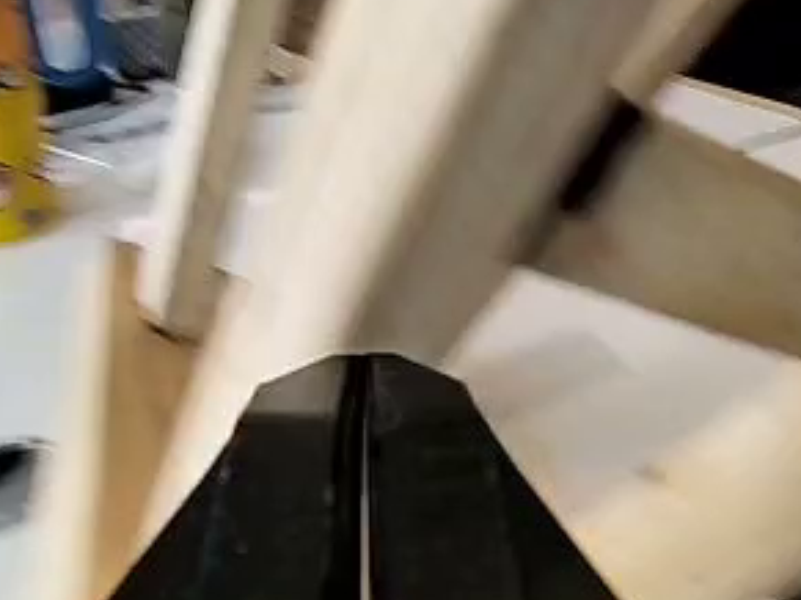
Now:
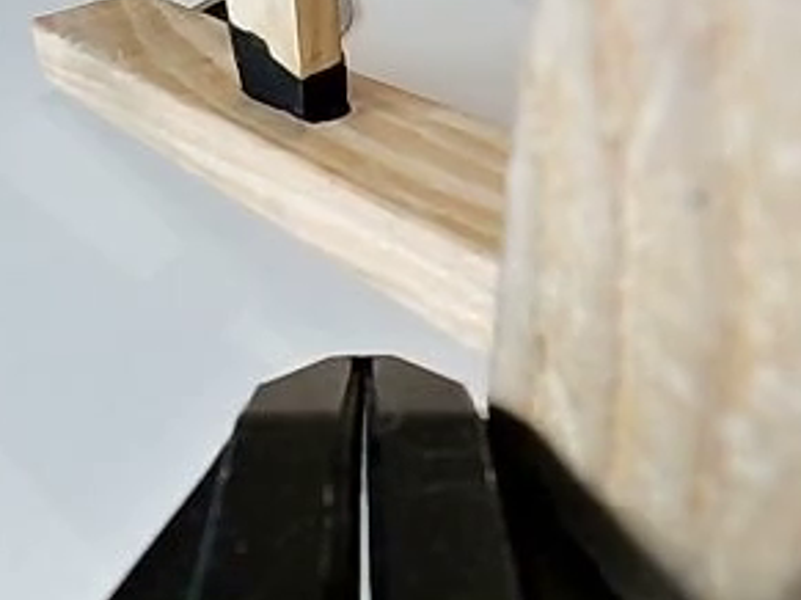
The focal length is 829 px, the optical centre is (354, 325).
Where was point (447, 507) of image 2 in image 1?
on the gripper
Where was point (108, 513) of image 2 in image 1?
out of view
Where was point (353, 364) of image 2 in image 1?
on the gripper
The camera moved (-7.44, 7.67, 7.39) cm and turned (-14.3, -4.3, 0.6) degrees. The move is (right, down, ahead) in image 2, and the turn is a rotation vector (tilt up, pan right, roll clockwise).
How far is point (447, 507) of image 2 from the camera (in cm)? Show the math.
In image 1: it moves with the camera, so can't triangulate
Depth ≈ 6.8 cm
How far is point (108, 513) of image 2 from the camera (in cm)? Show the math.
In image 1: out of view, so can't triangulate
Depth ≈ 14.0 cm
